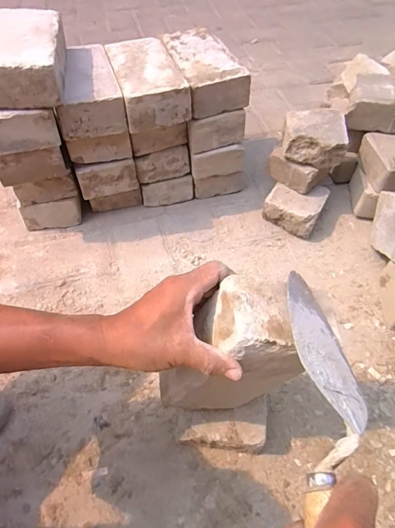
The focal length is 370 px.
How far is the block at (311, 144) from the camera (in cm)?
66.9
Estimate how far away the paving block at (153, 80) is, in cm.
63.5
